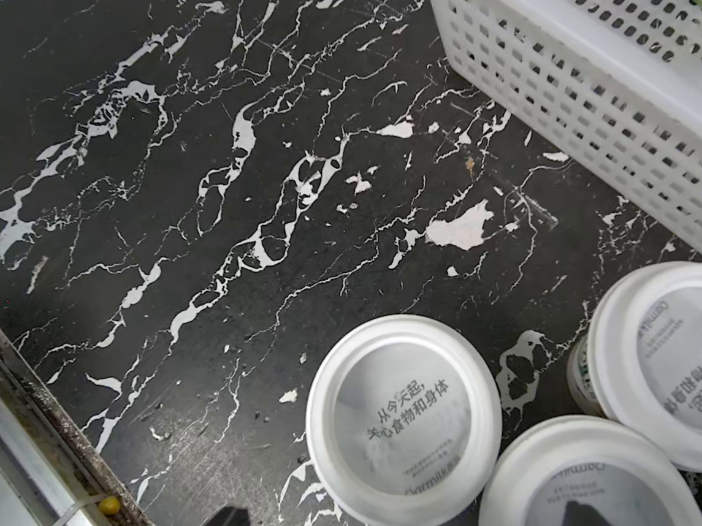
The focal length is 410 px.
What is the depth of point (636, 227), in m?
0.241
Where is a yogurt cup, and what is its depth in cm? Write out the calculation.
Location: (402, 403)
Endpoints: (306, 423), (500, 423)
Apparent size = 500 - 306 = 194 px
Actual size ≈ 6.8 cm
Distance from the camera = focal length * actual size / apparent size = 410 * 6.8 / 194 = 14.4 cm
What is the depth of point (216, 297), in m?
0.236
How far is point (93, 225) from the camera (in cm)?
25.1
